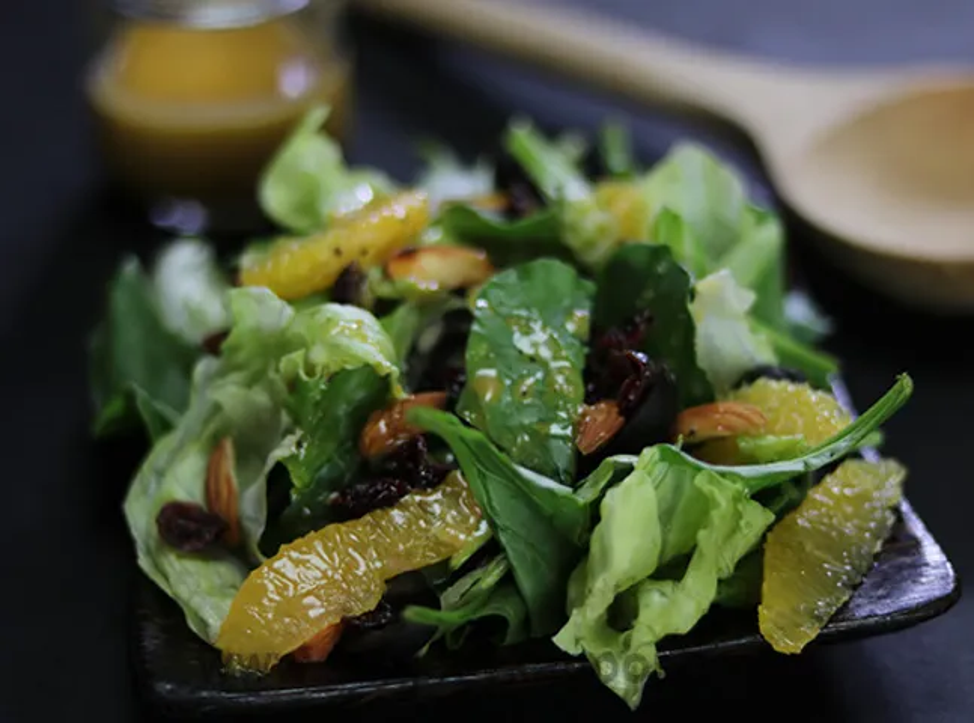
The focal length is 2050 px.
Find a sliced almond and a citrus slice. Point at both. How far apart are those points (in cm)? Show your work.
Sliced almond: at (223, 488), depth ≈ 43.6 cm
Citrus slice: at (342, 573), depth ≈ 40.1 cm
Offset in the image plane ≈ 3.1 cm
Depth offset = 43.6 − 40.1 = 3.5 cm
Straight-line distance = √(offset in the image plane² + depth offset²) = √(3.1² + 3.5²) = 4.7 cm
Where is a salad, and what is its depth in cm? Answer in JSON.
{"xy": [488, 410], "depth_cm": 42.2}
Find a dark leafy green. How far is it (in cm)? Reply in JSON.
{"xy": [518, 517], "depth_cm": 40.5}
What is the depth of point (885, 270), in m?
0.542
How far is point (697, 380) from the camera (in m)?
0.444
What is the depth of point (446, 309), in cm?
46.3
